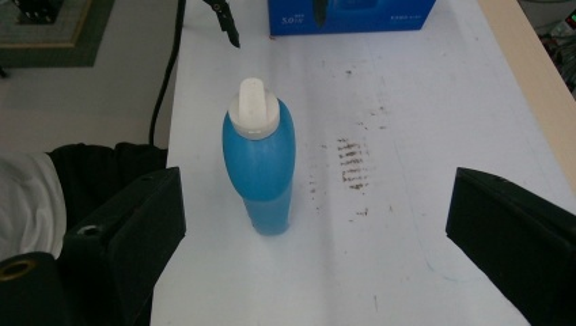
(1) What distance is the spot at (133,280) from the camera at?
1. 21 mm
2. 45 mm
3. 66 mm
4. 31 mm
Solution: 3. 66 mm
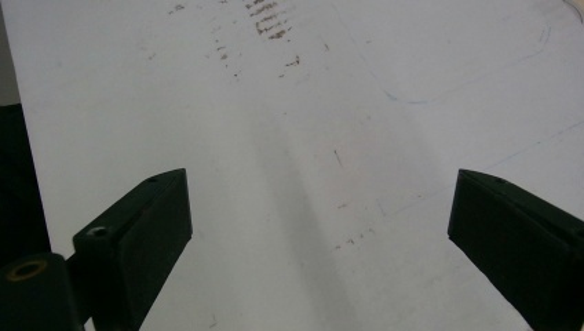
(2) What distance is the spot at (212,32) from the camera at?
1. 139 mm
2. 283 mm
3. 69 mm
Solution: 2. 283 mm
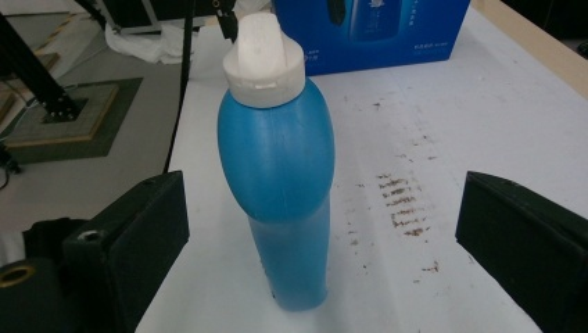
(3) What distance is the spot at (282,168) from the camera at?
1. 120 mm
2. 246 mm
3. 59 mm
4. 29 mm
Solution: 1. 120 mm
